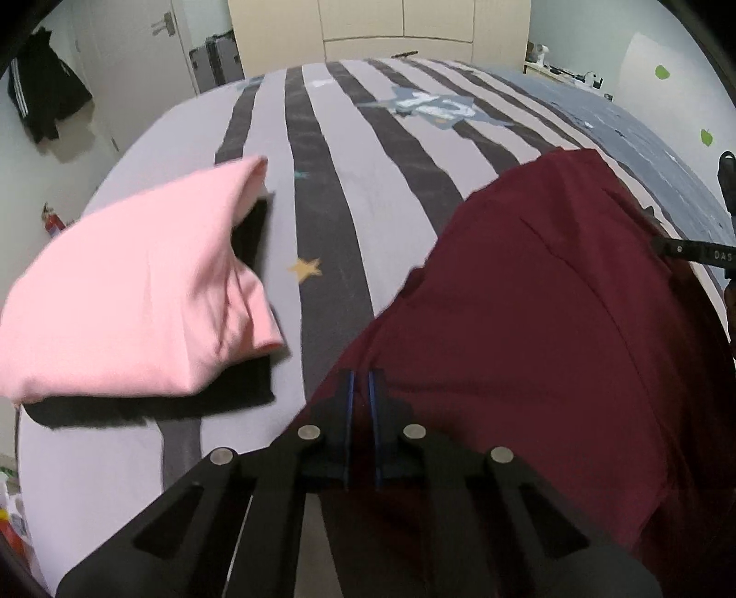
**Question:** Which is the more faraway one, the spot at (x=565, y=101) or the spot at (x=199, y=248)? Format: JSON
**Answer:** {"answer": "spot at (x=565, y=101)"}

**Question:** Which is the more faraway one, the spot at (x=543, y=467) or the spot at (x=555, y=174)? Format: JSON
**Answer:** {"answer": "spot at (x=555, y=174)"}

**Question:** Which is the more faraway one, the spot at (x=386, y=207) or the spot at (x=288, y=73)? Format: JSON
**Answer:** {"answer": "spot at (x=288, y=73)"}

